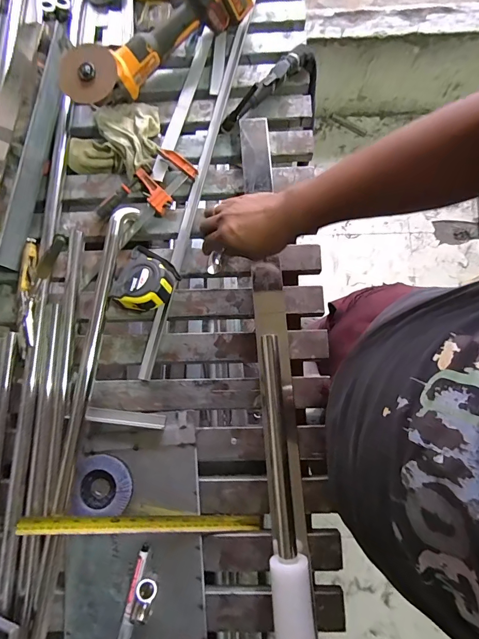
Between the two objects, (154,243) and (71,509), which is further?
(154,243)

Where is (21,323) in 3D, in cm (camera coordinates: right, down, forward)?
(-34.8, 0.6, 56.5)

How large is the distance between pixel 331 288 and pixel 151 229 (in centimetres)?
100.8

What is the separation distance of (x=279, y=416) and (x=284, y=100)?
58.8 centimetres

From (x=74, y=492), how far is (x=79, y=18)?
0.877 m

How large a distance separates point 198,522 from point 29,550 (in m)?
0.243

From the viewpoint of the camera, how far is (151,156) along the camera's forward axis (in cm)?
65.0

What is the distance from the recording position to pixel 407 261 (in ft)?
4.914

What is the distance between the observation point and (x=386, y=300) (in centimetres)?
58.6

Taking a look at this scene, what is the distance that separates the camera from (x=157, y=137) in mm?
656

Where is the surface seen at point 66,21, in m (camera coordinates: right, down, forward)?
(-0.343, -0.591, 0.707)

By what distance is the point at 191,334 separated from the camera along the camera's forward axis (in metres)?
0.581

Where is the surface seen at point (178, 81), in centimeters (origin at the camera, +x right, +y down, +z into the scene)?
(-12.1, -47.1, 70.2)

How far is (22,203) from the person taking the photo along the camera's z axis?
62.6 centimetres

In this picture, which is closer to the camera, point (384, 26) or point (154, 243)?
point (154, 243)

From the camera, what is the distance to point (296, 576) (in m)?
0.447

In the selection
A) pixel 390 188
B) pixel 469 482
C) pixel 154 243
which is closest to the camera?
pixel 469 482

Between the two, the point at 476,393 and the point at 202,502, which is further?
the point at 202,502

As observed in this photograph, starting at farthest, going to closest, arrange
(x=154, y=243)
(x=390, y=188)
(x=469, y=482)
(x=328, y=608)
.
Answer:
(x=154, y=243)
(x=328, y=608)
(x=390, y=188)
(x=469, y=482)

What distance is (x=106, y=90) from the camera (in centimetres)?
62.8

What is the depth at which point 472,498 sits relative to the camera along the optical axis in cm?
23.6

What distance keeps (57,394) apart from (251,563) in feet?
1.273

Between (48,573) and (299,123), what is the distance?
0.860 m
